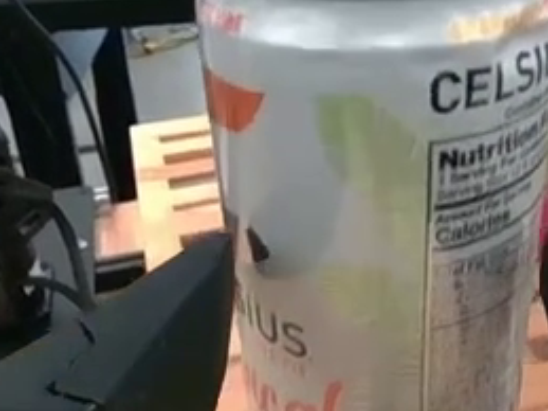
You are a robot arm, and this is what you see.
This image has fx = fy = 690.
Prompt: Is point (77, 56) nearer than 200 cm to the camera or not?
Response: yes

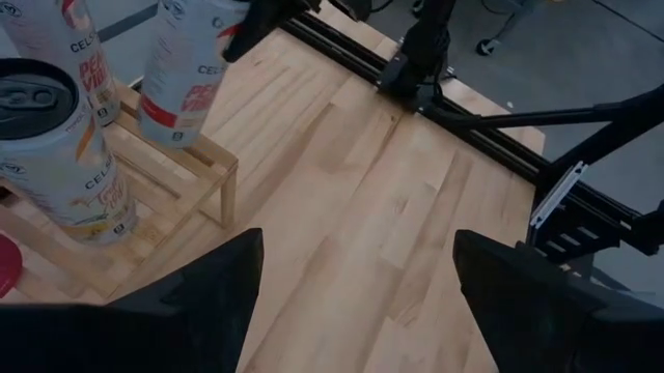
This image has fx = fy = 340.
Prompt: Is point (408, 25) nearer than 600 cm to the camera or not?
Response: yes

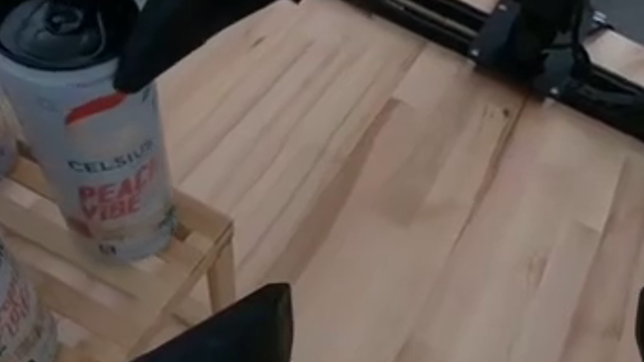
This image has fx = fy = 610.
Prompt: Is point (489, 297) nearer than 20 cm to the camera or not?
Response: no

